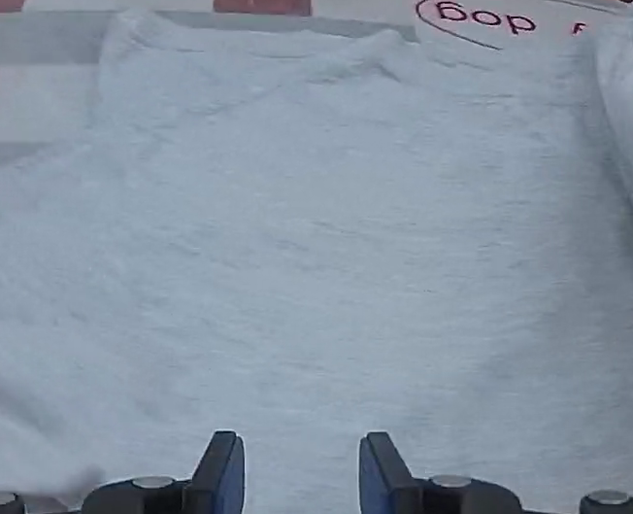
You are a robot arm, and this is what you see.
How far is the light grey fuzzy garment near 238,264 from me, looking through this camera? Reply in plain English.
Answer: The distance from the camera to the light grey fuzzy garment near 238,264 is 13.6 inches.
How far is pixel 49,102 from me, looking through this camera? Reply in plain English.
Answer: The distance from the camera to pixel 49,102 is 16.0 inches.
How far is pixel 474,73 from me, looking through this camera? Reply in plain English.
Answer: The distance from the camera to pixel 474,73 is 18.6 inches.
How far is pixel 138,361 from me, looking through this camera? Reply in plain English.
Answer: The distance from the camera to pixel 138,361 is 12.1 inches.
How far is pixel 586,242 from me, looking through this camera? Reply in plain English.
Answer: The distance from the camera to pixel 586,242 is 14.8 inches.
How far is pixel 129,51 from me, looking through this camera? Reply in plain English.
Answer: The distance from the camera to pixel 129,51 is 17.2 inches.
